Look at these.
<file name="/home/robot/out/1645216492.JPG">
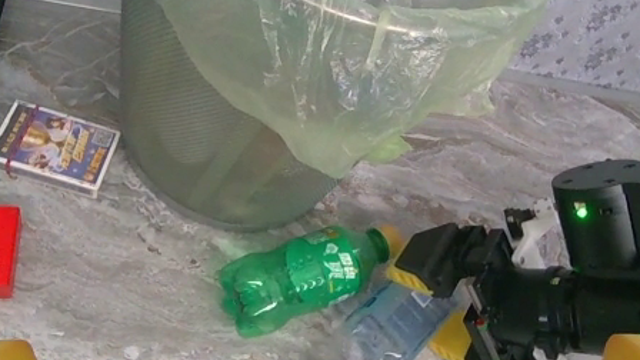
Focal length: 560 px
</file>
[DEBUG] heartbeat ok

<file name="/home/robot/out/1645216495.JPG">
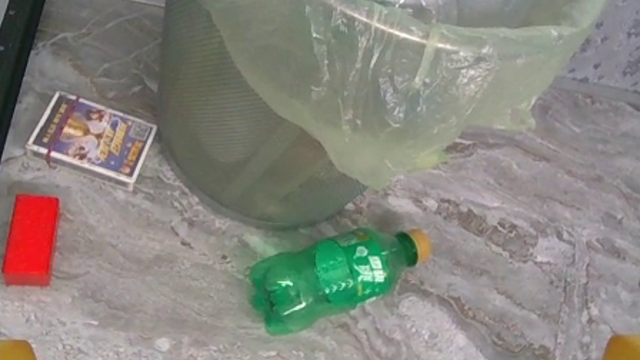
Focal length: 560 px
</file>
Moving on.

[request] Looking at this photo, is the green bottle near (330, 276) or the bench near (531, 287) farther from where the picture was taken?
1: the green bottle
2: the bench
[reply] 2
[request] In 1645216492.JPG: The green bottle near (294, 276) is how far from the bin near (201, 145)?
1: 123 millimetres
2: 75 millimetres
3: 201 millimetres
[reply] 1
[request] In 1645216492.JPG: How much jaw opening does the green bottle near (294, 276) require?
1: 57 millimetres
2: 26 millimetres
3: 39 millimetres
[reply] 1
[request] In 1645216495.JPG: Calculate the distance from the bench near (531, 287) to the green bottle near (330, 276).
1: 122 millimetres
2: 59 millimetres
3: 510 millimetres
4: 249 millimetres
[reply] 4
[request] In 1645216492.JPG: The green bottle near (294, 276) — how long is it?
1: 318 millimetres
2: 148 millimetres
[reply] 2
